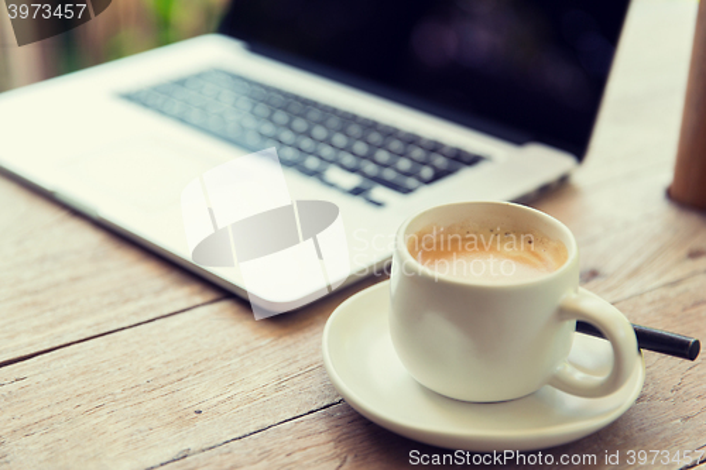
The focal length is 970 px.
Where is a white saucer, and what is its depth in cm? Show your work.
Pixel: (453, 418)
Opposite edges: (324, 359), (612, 421)
Span in the image = sqrt((612 - 324)^2 + (421 - 359)^2) = 295 px
Physical span ≈ 12.2 cm
Distance = focal length * physical span / span in the image = 970 * 12.2 / 295 = 40.1 cm
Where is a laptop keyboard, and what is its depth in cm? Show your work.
Pixel: (305, 134)
Opposite edges: (124, 95), (477, 163)
Span in the image = sqrt((477 - 124)^2 + (163 - 95)^2) = 359 px
Physical span ≈ 24.0 cm
Distance = focal length * physical span / span in the image = 970 * 24.0 / 359 = 64.8 cm
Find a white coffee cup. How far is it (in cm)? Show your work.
Pixel: (500, 318)
Opposite edges: (390, 284), (633, 360)
Span in the image = sqrt((633 - 390)^2 + (360 - 284)^2) = 255 px
Physical span ≈ 10.2 cm
Distance = focal length * physical span / span in the image = 970 * 10.2 / 255 = 38.8 cm
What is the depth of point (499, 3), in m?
0.627
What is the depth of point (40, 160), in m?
0.612
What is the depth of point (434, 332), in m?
0.390
